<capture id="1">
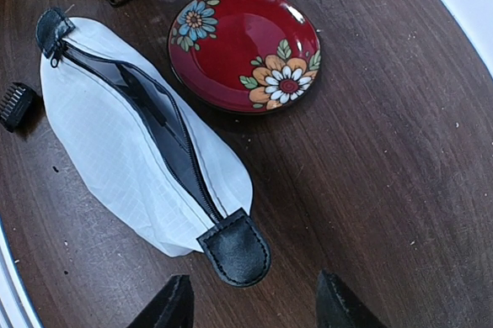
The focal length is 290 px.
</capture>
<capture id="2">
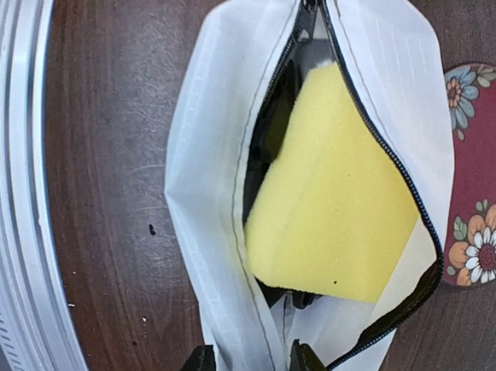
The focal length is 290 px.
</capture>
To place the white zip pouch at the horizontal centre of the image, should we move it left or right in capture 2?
left
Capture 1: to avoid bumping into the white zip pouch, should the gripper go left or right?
right
